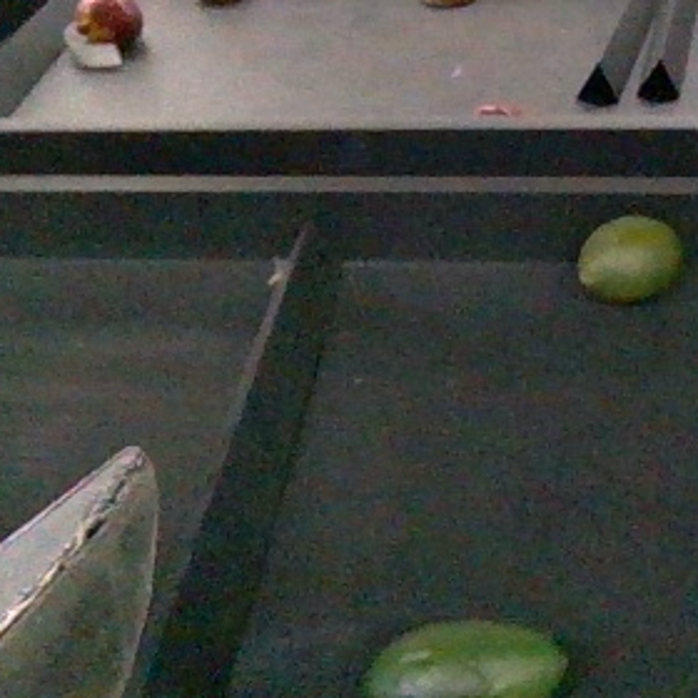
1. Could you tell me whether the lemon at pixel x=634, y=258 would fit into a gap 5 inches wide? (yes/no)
Yes.
